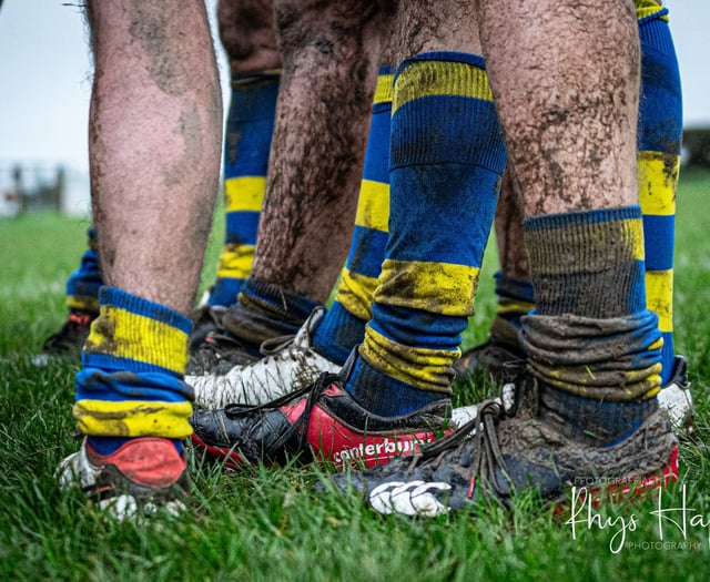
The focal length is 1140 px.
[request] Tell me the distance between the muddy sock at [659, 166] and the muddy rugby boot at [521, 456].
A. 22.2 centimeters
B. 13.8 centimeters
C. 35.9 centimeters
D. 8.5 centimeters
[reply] C. 35.9 centimeters
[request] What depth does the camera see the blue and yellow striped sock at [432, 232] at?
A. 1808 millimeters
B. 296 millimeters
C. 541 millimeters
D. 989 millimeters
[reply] D. 989 millimeters
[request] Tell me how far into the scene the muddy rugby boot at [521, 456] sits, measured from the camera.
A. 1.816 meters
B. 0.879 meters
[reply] B. 0.879 meters
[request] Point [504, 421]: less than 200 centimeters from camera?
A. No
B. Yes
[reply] B. Yes
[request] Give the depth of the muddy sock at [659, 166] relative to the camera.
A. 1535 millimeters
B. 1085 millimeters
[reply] B. 1085 millimeters
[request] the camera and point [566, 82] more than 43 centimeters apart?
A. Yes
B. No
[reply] A. Yes
